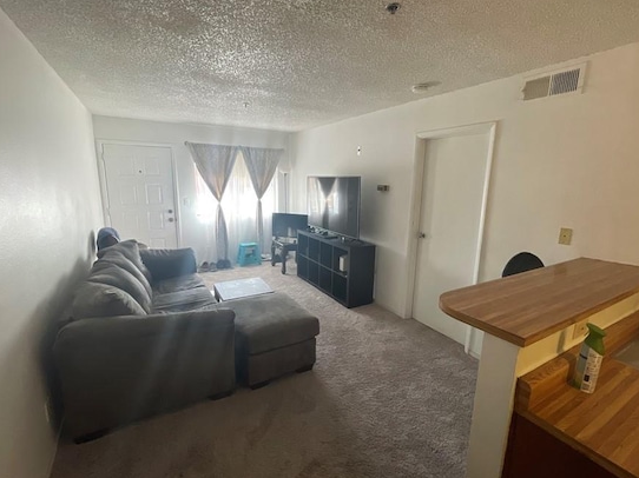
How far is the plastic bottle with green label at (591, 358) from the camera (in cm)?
109.0
